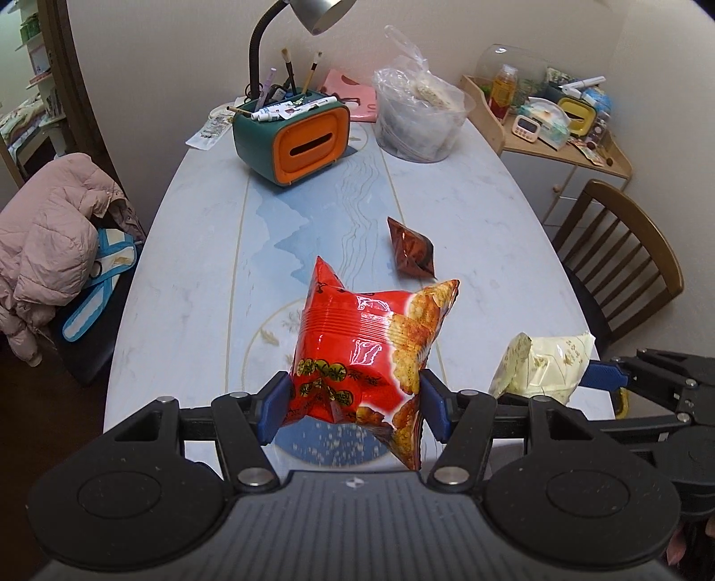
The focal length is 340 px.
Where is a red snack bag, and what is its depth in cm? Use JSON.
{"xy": [370, 349], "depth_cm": 13.2}
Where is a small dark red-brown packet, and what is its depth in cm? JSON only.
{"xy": [411, 248], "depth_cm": 47.9}
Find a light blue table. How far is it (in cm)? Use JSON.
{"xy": [483, 233], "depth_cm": 59.7}
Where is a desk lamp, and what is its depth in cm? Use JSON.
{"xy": [322, 14], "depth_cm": 48.6}
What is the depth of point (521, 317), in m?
0.501
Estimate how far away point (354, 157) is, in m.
0.695
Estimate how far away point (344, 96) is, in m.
0.847
